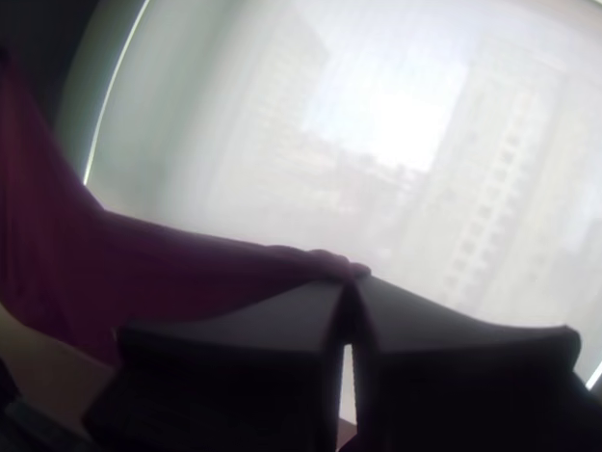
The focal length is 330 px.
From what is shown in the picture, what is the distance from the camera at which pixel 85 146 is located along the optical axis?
1207 millimetres

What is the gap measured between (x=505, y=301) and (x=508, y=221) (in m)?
0.185

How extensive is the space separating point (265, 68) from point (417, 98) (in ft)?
1.329

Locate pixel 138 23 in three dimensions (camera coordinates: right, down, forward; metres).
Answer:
(-0.688, -0.766, 1.022)

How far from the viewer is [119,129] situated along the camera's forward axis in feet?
3.513

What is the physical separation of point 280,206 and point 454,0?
668 mm

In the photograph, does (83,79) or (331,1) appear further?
(83,79)

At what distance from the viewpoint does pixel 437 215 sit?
0.670 meters

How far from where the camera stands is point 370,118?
0.703 m

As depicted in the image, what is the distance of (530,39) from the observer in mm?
524

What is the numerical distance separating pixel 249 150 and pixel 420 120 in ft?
1.416

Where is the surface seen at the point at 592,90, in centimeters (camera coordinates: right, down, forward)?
(64.6, -29.3, 47.6)

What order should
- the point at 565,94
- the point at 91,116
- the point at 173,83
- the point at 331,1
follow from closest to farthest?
the point at 565,94, the point at 331,1, the point at 173,83, the point at 91,116

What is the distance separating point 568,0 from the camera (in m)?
0.456

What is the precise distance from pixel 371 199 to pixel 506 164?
0.312m

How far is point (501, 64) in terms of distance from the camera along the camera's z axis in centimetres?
56.6

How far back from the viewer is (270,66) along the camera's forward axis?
31.24 inches

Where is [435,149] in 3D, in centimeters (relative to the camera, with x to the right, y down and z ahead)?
(28.7, -16.1, 65.4)

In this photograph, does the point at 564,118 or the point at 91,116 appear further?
the point at 91,116

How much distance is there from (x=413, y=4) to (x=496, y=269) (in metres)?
0.655

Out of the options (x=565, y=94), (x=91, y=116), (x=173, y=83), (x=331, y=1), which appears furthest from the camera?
(x=91, y=116)

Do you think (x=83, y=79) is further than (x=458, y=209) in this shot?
Yes

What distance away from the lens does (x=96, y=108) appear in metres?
1.150
